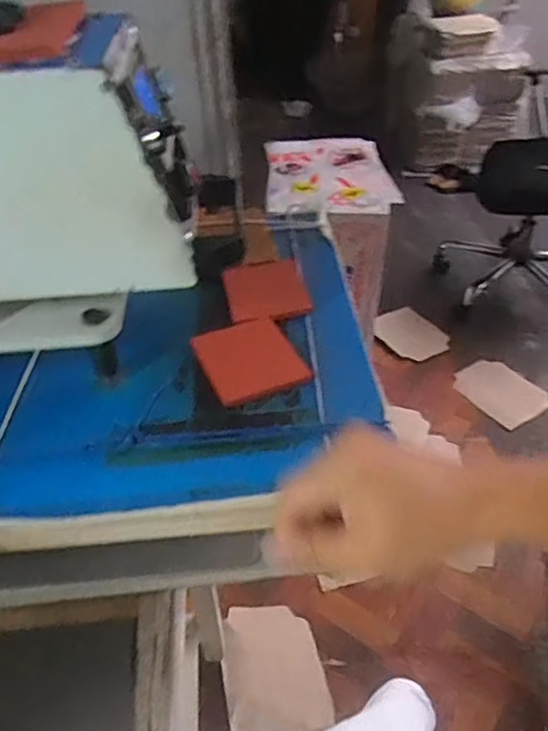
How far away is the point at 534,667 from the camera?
4.478 ft

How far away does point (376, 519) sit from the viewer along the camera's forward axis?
0.343 meters

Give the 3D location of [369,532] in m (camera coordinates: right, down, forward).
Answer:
(0.053, 0.092, 0.342)

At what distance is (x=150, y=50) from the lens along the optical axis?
1571mm

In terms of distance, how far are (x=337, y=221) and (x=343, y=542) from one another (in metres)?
1.389

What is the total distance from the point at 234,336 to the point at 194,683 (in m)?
0.914

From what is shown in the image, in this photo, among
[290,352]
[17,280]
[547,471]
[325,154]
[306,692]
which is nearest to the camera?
[547,471]

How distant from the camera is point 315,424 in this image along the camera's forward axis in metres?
0.482

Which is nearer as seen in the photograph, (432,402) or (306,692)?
(306,692)

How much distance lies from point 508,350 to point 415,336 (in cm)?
33.5

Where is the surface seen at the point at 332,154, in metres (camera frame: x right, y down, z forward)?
(0.182, -0.654, 1.900)

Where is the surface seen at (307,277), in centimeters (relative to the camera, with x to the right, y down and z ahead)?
(3.4, -9.0, 62.8)

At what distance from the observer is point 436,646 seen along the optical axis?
1.382 meters

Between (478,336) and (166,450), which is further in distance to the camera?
(478,336)

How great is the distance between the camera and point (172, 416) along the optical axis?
49.2cm

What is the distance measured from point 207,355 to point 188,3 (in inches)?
52.43

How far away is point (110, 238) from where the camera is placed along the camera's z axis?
0.441 metres

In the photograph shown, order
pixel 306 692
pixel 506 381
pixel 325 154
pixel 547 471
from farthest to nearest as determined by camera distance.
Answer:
1. pixel 506 381
2. pixel 325 154
3. pixel 306 692
4. pixel 547 471

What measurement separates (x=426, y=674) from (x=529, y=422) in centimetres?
91.6

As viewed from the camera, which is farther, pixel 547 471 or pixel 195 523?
pixel 195 523

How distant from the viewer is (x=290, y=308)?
59.5cm

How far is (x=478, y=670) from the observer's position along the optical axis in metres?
1.362

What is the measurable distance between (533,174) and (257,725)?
2.079 metres
